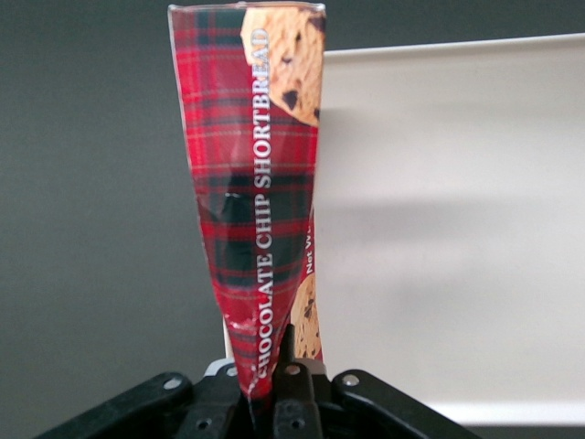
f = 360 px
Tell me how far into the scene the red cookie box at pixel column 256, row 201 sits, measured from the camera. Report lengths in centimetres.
Roughly 9.2 cm.
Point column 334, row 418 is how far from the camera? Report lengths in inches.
Roughly 4.2 in.
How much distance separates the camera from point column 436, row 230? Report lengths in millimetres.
Roughly 254 mm.
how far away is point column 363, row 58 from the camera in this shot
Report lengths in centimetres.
Roughly 24.1 cm.
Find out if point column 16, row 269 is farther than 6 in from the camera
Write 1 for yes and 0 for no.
1
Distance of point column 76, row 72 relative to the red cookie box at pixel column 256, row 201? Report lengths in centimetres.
Roughly 24.8 cm.
